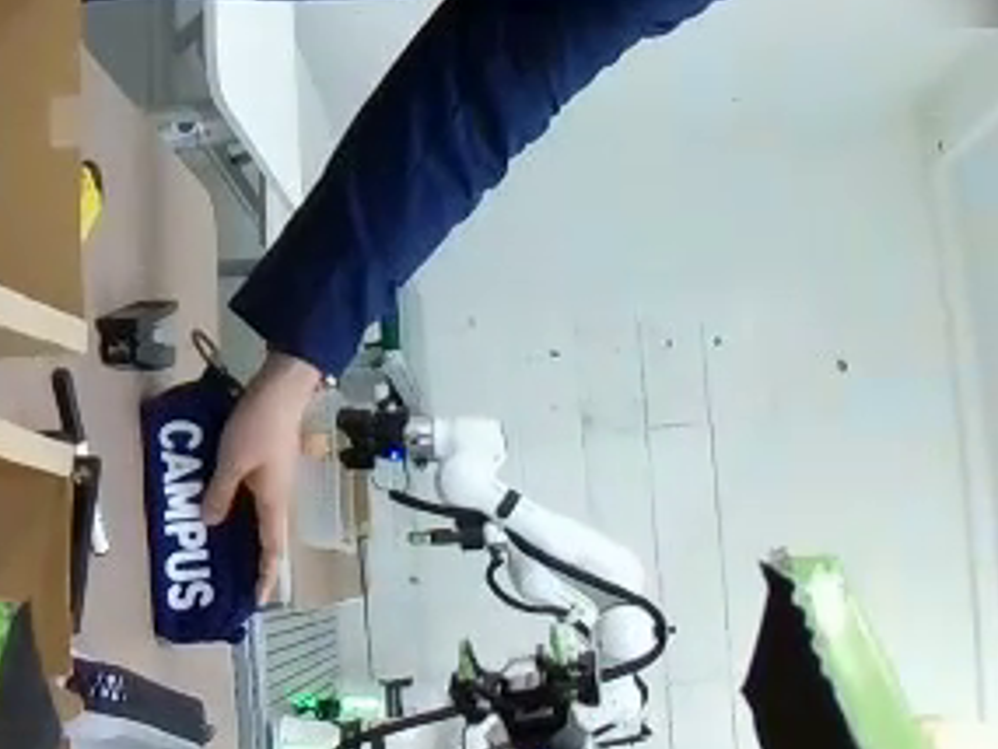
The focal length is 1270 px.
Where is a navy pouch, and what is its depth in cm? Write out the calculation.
Pixel: (204, 565)
Opposite edges: (193, 384), (209, 642)
Apparent size = √((209 − 193)² + (642 − 384)²) = 258 px
Real size ≈ 21.1 cm
Depth = focal length × real size / apparent size = 1270 × 21.1 / 258 = 103.9 cm
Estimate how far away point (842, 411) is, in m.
3.912
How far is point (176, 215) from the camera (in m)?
1.138
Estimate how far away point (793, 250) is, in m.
4.028
